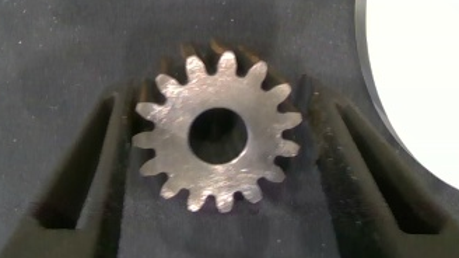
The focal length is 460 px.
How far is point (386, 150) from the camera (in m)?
0.097
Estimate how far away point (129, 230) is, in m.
0.147
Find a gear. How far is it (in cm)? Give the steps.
Pixel: (228, 93)
Endpoints: (211, 195), (224, 52)
Size in the image = sqrt((224 - 211)^2 + (195 - 52)^2) = 144 px
True size ≈ 4.0 cm
Distance = focal length * true size / size in the image = 460 * 4.0 / 144 = 12.8 cm
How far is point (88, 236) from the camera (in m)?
0.075
